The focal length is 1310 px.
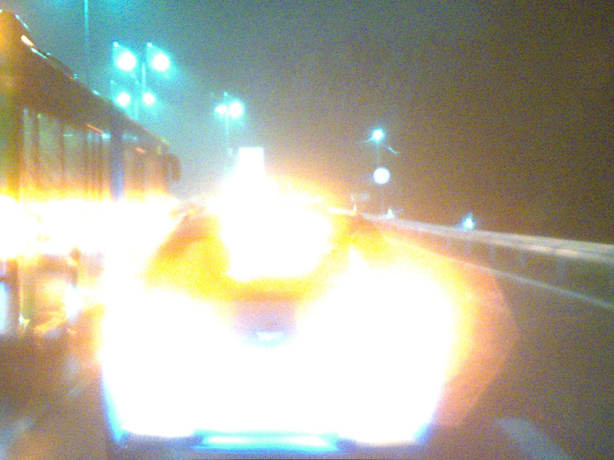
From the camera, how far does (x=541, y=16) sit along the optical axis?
110 feet

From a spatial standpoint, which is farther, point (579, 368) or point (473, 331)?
point (473, 331)

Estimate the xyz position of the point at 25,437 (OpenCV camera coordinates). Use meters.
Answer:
(-1.86, 1.36, 8.66)

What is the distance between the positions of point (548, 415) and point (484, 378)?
205 cm

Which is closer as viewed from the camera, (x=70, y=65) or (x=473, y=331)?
(x=70, y=65)

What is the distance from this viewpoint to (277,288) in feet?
20.9

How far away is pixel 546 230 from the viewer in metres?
44.3

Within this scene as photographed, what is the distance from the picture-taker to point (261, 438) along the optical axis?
6133 mm

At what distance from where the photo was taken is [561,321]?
17.6 meters

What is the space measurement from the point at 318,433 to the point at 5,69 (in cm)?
535

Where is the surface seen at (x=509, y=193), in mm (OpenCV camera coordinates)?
(8445, -1503, 54821)

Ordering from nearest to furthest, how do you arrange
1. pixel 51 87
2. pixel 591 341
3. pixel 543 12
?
pixel 51 87
pixel 591 341
pixel 543 12

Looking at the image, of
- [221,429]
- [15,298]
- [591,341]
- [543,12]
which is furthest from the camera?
[543,12]

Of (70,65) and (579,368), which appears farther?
(70,65)

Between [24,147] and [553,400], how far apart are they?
15.3ft

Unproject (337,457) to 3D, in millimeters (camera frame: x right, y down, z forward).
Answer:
(147, 1071, 6245)

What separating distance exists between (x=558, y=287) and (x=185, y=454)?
61.0ft

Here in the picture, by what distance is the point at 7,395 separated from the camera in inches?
409

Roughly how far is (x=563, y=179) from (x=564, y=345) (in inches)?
1175

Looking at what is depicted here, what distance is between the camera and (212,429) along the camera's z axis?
617 cm

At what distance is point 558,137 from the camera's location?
4501 cm

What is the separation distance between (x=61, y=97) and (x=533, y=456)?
623 centimetres

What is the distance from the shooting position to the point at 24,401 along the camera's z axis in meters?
10.2
